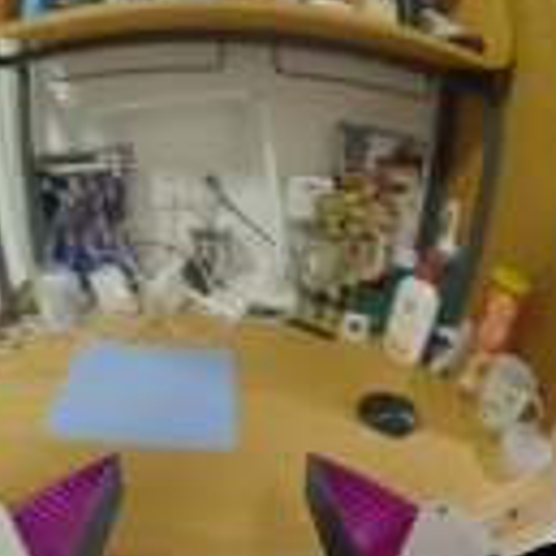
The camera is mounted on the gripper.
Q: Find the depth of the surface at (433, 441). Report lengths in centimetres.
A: About 48 cm.
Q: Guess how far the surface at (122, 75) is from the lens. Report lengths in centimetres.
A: About 63 cm.
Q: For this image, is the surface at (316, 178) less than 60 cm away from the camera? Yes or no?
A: No.
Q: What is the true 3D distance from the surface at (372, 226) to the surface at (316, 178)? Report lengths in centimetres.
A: About 15 cm.
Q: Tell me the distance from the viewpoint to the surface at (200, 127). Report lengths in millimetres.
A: About 705 mm.
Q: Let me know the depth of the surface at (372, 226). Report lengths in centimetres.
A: About 78 cm.
